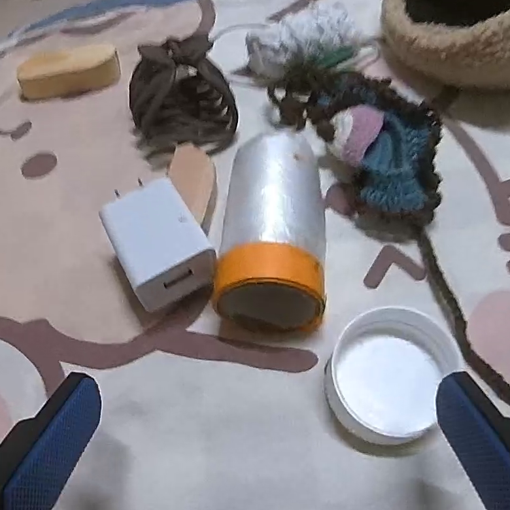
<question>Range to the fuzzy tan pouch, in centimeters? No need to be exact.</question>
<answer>~25 cm</answer>
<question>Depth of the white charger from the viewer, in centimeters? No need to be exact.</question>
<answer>~15 cm</answer>
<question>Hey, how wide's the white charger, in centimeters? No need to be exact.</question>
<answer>~3 cm</answer>
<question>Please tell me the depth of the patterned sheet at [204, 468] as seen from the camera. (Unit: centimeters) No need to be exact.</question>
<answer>~13 cm</answer>
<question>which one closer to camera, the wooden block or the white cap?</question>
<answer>The white cap</answer>
